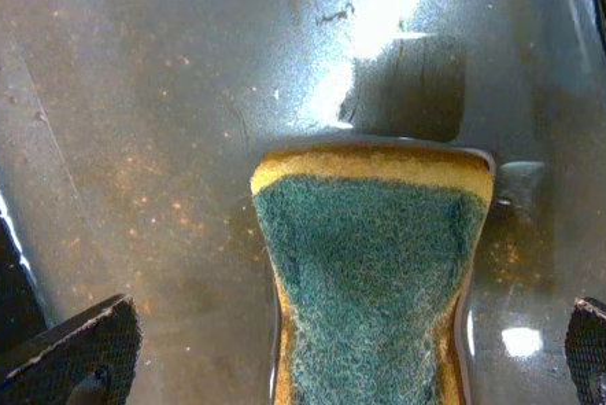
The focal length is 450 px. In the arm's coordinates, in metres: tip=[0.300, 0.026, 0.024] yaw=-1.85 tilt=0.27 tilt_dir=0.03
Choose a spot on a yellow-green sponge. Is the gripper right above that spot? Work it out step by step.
Yellow-green sponge: at (376, 254)
Spot straight below the gripper: (353, 299)
Offset right in the picture ≈ 0.005 m
Offset up in the picture ≈ 0.011 m
Picture right, in the arm's axes = (cos(yaw), sin(yaw)) = (cos(-1.85), sin(-1.85)) = (-0.276, -0.961)
Picture up, in the arm's axes = (-sin(yaw), cos(yaw)) = (0.961, -0.276)
Move = offset right × picture right + offset up × picture up = 0.005 × (-0.276, -0.961) + 0.011 × (0.961, -0.276) = (0.009, -0.008) m
Goal = tip + move = (0.300, 0.026) + (0.009, -0.008) = (0.309, 0.018) m
Distance to move = √(0.009² + (-0.008)²) = 0.012 m
Lined up (within 0.02 m)? 0.012 < 0.02, so yes
